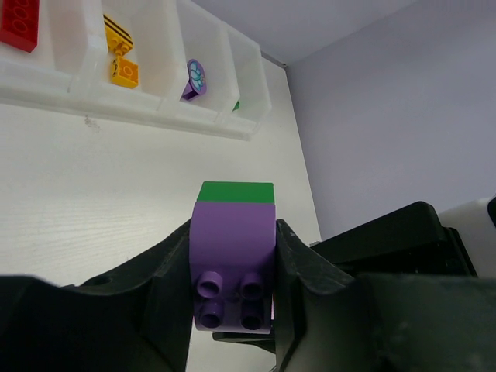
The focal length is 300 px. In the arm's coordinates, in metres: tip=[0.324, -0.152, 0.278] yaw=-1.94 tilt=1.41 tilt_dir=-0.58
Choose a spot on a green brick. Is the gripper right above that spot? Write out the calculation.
Green brick: pixel (214, 191)
Spot straight below the gripper: (30, 272)
Offset right in the picture ≈ -0.030 m (as if seen from straight overhead; perspective puts the point's pixel right of the landing spot)
Offset up in the picture ≈ 0.003 m
Picture right, in the arm's axes = (cos(yaw), sin(yaw)) = (cos(-1.94), sin(-1.94)) = (-0.361, -0.933)
Picture up, in the arm's axes = (-sin(yaw), cos(yaw)) = (0.933, -0.361)
Move = offset right × picture right + offset up × picture up = -0.030 × (-0.361, -0.933) + 0.003 × (0.933, -0.361) = (0.014, 0.027) m
Target = tip + move = (0.324, -0.152) + (0.014, 0.027) = (0.338, -0.125) m
Length of the move = √(0.014² + 0.027²) = 0.030 m
Lined up (within 0.02 m)? 0.030 ≥ 0.02, so no
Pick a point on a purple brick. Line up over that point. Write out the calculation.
Purple brick: pixel (231, 234)
Spot straight below the gripper: (30, 272)
Offset right in the picture ≈ -0.032 m (as if seen from straight overhead; perspective puts the point's pixel right of the landing spot)
Offset up in the picture ≈ -0.017 m (as if seen from straight overhead; perspective puts the point's pixel above the landing spot)
Picture right, in the arm's axes = (cos(yaw), sin(yaw)) = (cos(-1.94), sin(-1.94)) = (-0.361, -0.933)
Picture up, in the arm's axes = (-sin(yaw), cos(yaw)) = (0.933, -0.361)
Move = offset right × picture right + offset up × picture up = -0.032 × (-0.361, -0.933) + (-0.017) × (0.933, -0.361) = (-0.004, 0.036) m
Target = tip + move = (0.324, -0.152) + (-0.004, 0.036) = (0.320, -0.116) m
Length of the move = √((-0.004)² + 0.036²) = 0.036 m
Lined up before the move (within 0.02 m)? 0.036 ≥ 0.02, so no
